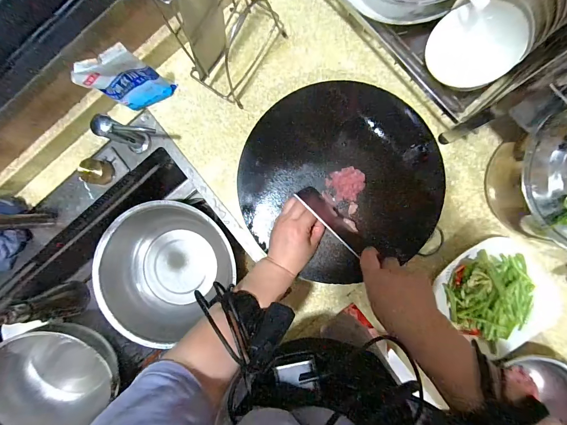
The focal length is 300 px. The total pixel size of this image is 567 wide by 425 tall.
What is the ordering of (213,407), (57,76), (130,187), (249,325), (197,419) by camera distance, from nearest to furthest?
(197,419), (213,407), (249,325), (57,76), (130,187)

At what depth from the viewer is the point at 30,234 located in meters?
0.58

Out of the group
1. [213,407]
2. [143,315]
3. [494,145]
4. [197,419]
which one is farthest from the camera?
[143,315]

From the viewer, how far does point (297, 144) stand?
0.52 m

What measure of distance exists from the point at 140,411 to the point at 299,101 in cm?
46.6

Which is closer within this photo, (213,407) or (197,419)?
(197,419)

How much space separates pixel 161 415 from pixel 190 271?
1.778 feet

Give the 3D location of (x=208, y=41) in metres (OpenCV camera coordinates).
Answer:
(-0.123, -0.283, 0.489)

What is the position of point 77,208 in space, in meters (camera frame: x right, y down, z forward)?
(-0.412, -0.009, 0.592)

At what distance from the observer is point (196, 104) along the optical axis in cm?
57.4

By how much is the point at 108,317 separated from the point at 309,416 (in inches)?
23.47

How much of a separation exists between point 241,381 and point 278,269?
16.1 centimetres

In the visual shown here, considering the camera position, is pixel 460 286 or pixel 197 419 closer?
pixel 197 419

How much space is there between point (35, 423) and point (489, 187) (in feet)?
3.49

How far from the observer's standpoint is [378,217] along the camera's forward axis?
503 mm

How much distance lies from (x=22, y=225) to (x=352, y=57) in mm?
706

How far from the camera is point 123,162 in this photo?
58.0 cm

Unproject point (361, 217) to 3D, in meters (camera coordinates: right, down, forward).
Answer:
(0.132, 0.008, 0.503)

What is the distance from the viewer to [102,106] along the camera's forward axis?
569 mm

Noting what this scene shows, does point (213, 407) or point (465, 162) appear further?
point (465, 162)

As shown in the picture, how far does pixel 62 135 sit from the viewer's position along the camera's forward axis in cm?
55.8

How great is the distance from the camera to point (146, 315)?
753 millimetres

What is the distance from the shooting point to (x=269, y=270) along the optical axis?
44.8cm
